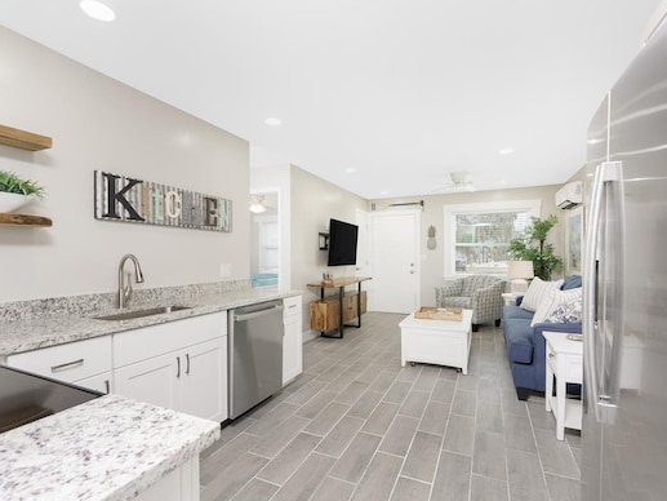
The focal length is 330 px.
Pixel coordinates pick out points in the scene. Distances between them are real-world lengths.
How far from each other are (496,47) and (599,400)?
1926 mm

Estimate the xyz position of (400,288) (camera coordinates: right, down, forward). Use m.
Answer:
(1.42, 0.81, 6.83)

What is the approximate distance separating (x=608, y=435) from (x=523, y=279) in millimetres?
4862

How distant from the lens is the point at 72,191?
2.06m

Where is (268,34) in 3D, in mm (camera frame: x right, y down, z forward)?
(-356, -1196, 1852)

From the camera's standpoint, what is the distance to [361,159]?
13.8ft

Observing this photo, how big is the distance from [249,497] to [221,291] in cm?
178

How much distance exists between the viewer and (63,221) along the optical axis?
2.01 m

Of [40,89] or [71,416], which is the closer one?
[71,416]

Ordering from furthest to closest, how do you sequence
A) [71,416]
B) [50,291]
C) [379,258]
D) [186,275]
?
1. [379,258]
2. [186,275]
3. [50,291]
4. [71,416]

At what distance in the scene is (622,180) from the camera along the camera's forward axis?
918mm

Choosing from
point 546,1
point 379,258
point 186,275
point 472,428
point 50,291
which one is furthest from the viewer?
point 379,258

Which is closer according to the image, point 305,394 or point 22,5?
point 22,5

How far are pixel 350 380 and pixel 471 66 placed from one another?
111 inches

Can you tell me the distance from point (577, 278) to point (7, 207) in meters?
5.20

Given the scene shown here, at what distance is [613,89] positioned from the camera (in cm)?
104

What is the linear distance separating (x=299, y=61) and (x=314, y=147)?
165cm

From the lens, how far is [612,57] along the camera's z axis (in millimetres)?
2021

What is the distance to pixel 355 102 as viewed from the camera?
8.72 ft

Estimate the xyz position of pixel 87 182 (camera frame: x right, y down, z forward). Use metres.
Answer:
(-1.57, -0.43, 2.13)

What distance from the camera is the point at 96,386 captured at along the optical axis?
1.57 m

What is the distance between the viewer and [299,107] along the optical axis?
9.03 ft
